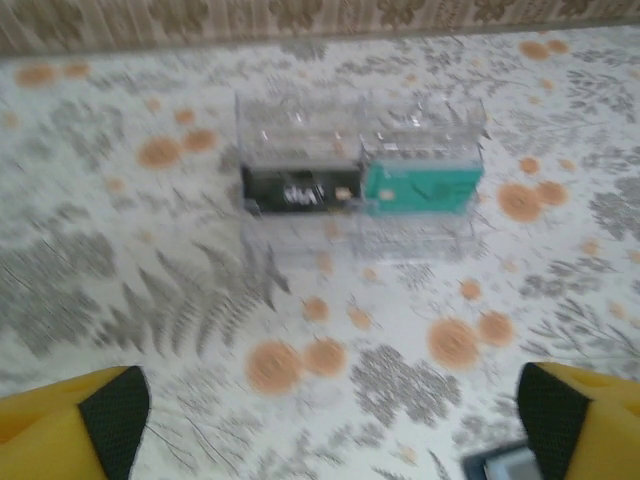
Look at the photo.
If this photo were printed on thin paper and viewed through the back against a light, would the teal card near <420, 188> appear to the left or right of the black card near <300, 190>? Left
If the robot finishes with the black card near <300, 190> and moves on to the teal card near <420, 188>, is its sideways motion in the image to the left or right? Right
